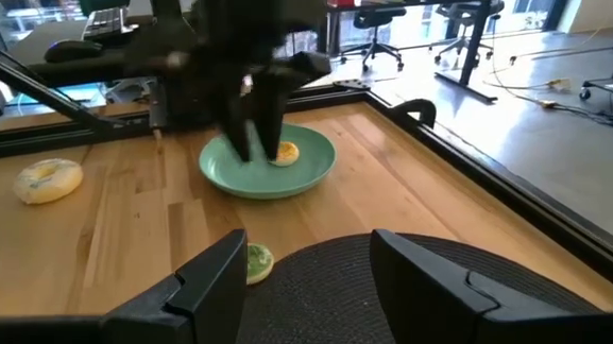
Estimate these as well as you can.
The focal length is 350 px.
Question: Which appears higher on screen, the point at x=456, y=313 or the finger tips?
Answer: The finger tips.

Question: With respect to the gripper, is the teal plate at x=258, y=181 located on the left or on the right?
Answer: Left.

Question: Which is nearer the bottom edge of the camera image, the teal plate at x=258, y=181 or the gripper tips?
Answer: The gripper tips.

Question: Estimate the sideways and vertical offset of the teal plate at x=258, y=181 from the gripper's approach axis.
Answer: Left by 1.8 in / down by 4.5 in.

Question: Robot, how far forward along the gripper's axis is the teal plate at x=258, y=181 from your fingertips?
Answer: 14.5 in.

